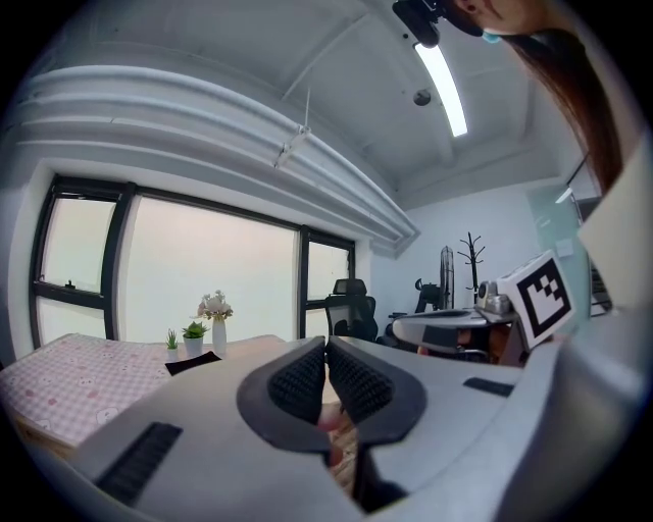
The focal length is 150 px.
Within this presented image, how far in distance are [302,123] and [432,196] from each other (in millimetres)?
2541

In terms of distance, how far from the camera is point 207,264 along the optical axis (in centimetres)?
111.0

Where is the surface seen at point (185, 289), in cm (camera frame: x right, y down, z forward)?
(-112.4, 23.1, 96.2)

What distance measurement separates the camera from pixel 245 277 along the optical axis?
4.351 feet

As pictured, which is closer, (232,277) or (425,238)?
(232,277)

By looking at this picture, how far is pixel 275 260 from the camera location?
1.569 meters

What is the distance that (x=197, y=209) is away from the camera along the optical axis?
3.522 ft

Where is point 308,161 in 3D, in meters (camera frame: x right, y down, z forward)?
(-0.138, -0.778, 1.083)

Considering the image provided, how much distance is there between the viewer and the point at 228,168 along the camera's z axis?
0.960 m

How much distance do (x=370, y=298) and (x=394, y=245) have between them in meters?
1.768

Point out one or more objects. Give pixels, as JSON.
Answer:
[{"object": "dark bag", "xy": [190, 362]}]

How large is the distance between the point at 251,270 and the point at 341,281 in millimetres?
921

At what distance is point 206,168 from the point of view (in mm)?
856

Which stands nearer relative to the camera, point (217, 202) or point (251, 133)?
point (251, 133)

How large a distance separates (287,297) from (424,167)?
11.101 ft

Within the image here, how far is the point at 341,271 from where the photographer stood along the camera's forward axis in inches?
86.61

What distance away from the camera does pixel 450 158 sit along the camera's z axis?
2.067 meters

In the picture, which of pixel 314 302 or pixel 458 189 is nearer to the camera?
pixel 314 302
